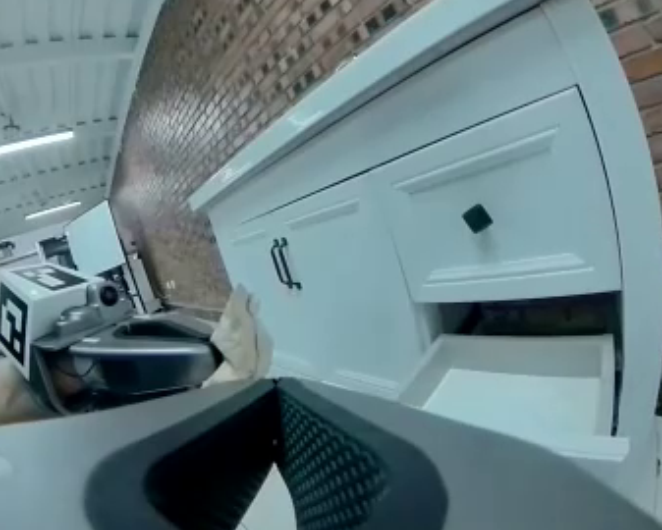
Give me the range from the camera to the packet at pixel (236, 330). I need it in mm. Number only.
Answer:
160
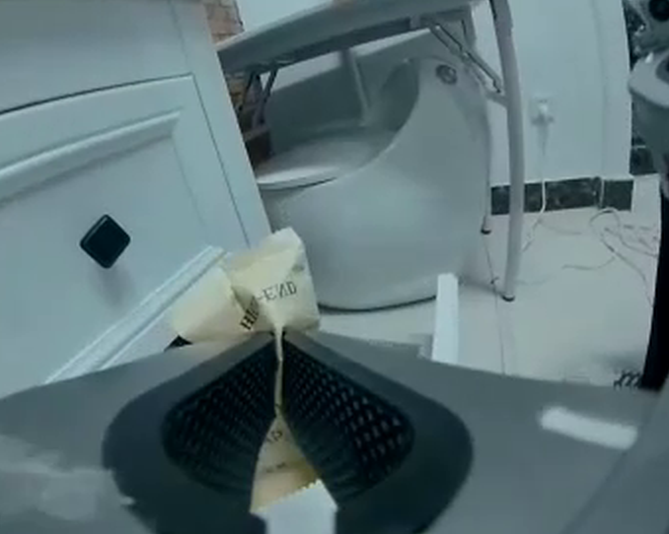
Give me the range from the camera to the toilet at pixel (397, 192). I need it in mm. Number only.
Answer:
627
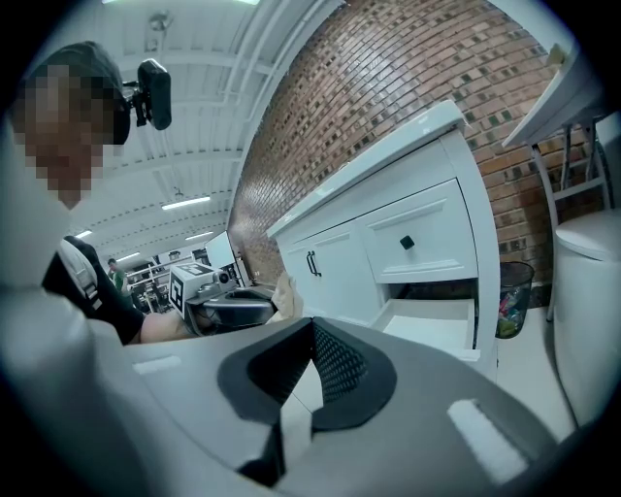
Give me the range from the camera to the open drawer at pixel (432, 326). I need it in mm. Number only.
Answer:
311
